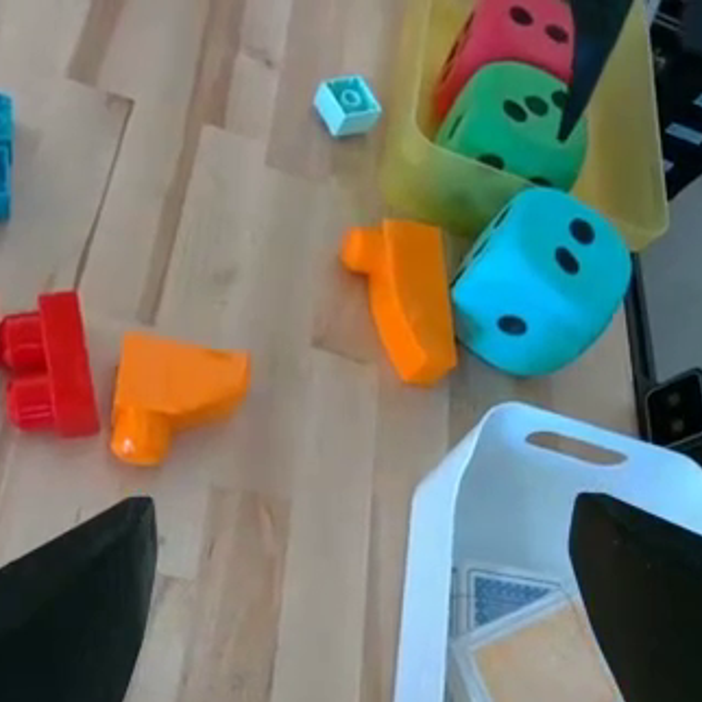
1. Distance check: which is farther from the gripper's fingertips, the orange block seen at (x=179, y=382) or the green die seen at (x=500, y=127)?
The green die.
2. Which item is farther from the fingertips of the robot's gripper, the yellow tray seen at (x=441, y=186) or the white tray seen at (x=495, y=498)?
The yellow tray.
